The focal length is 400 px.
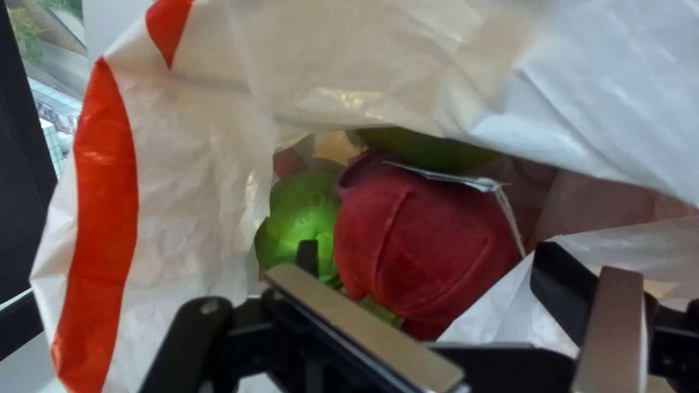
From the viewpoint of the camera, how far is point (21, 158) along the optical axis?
2.618 feet

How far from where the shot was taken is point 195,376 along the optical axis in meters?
0.078

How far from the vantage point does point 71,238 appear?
152 mm

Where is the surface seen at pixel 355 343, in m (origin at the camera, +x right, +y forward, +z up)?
(0.001, 0.083, -0.030)

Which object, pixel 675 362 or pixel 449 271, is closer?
pixel 675 362

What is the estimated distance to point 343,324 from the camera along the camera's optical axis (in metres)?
0.089

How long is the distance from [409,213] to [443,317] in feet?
0.149

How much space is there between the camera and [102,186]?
0.155 meters

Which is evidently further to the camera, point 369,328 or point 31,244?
point 31,244

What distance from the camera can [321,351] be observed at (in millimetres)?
92

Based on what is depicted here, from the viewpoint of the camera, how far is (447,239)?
0.166 meters

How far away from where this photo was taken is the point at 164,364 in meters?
0.081

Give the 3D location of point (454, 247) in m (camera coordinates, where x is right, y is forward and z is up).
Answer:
(0.042, 0.164, -0.020)

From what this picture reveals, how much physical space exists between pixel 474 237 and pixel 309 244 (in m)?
0.068

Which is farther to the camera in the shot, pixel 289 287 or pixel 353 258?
pixel 353 258

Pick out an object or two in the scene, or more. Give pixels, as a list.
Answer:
- white tag (453,177)

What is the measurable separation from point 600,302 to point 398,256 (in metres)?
0.079

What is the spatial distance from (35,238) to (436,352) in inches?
40.35
